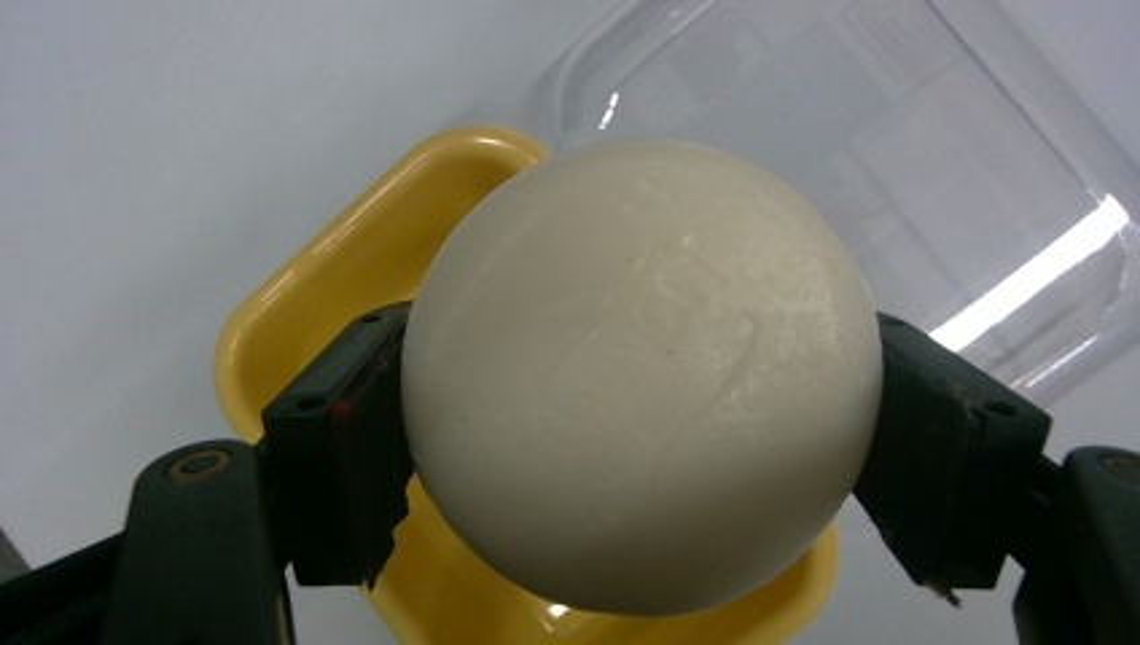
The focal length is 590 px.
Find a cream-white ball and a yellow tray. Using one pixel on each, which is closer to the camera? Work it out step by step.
Cream-white ball: at (643, 356), depth: about 6.7 cm
Yellow tray: at (444, 600), depth: about 14.7 cm
Compare the depths: 6.7 < 14.7
Answer: cream-white ball
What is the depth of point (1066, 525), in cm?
6.1
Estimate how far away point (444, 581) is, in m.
0.151
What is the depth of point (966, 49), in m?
0.142
